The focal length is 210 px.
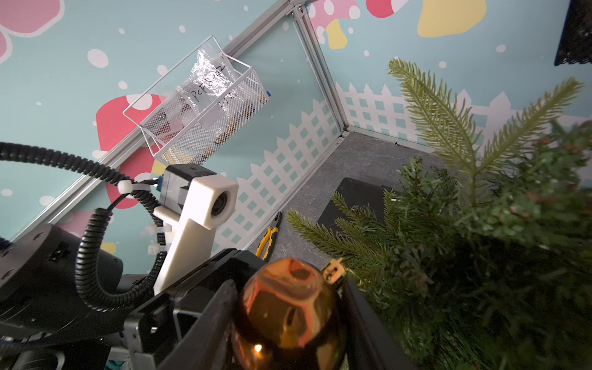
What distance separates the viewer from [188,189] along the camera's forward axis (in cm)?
14.1

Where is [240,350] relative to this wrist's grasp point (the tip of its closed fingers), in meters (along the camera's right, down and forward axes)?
(-0.017, 0.001, -0.028)

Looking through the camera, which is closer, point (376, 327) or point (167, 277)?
point (376, 327)

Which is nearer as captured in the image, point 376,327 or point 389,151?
point 376,327

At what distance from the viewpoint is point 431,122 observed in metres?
0.163

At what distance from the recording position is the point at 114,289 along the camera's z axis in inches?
6.31

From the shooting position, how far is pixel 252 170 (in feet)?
2.244

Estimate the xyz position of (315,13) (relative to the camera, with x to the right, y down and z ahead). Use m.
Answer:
(0.065, -0.414, 0.552)

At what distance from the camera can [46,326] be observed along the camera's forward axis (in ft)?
0.456

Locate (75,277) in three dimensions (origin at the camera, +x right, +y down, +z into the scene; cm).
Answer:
(-13.6, 5.8, 13.0)

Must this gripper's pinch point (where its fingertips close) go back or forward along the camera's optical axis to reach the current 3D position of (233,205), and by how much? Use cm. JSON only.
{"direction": "forward", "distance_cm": 6.7}

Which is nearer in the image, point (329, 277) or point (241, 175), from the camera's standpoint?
point (329, 277)

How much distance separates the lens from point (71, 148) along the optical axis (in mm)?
428

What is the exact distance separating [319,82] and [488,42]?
0.433 meters

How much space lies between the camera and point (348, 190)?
0.532m

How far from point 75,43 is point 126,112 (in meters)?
0.127

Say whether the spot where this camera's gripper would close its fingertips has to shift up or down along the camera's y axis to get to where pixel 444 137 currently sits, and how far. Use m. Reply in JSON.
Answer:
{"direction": "up", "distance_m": 0.081}

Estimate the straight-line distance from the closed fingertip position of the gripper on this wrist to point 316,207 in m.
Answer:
0.542

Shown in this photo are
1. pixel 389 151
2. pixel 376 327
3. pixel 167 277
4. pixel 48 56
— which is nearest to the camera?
pixel 376 327

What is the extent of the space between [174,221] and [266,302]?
0.104 meters

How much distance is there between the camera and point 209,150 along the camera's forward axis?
17.54 inches

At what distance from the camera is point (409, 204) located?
14.9cm

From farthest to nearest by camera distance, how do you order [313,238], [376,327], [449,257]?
[313,238] > [449,257] > [376,327]

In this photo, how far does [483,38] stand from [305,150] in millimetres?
521

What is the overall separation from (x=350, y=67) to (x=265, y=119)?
28.7 centimetres

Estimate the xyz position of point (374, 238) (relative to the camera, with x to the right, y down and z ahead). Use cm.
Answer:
(8.7, 5.7, 21.6)

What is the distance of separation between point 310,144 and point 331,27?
34.4cm
